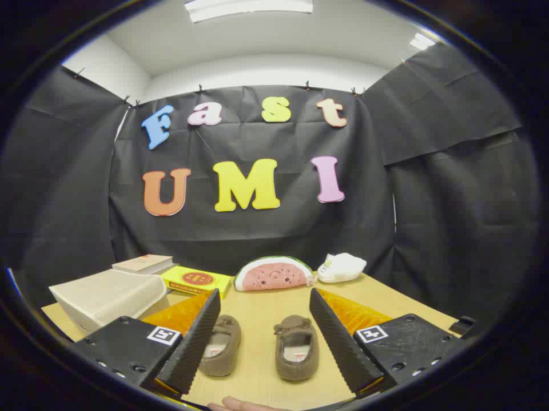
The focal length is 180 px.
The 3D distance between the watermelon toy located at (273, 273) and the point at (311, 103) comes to 49.5 in.
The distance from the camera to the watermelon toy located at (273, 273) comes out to 25.2 in.
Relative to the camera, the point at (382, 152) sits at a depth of 40.2 in.
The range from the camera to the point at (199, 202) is 38.8 in.
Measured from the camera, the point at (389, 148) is 37.4 in away.
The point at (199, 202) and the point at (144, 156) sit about 23.1 in from each other.
